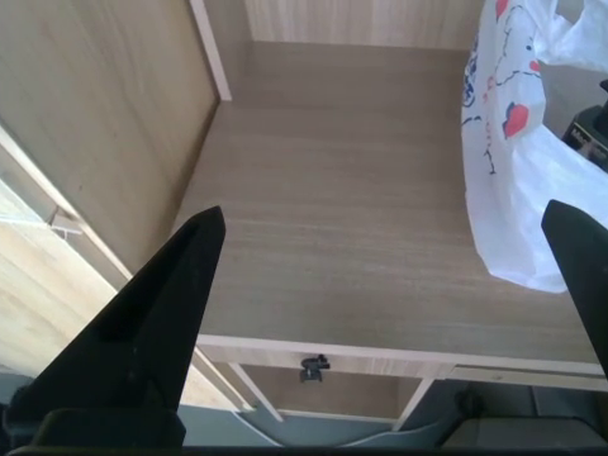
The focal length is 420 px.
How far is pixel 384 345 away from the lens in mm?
367

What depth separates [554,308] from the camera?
37.6 cm

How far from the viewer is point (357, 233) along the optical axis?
43.7 cm

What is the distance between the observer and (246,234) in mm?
445

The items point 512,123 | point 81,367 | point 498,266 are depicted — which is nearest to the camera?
point 81,367

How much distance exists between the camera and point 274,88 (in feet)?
1.908

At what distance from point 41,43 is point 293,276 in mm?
265

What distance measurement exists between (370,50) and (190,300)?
1.975ft

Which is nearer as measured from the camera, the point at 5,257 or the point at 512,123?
the point at 512,123

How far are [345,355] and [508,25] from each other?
1.045ft

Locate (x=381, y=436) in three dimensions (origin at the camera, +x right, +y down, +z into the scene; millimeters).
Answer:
(176, 479, 942)

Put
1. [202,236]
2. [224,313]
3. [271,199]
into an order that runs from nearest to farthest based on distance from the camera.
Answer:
[202,236]
[224,313]
[271,199]

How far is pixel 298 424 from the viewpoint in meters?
0.967

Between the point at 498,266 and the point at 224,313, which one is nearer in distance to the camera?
the point at 498,266

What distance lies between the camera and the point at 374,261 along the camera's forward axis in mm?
417

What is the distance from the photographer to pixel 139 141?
0.424 meters

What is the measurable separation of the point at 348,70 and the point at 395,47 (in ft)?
0.297

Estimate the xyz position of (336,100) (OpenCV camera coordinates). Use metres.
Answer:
(0.042, -0.169, 0.561)

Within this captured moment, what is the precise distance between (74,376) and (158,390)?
19 millimetres

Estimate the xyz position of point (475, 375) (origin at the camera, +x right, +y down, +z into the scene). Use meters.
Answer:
(0.195, 0.169, 0.462)

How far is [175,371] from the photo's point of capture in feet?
0.323

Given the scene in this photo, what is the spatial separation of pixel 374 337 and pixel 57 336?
46.9 cm

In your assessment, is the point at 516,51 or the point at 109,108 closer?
the point at 516,51
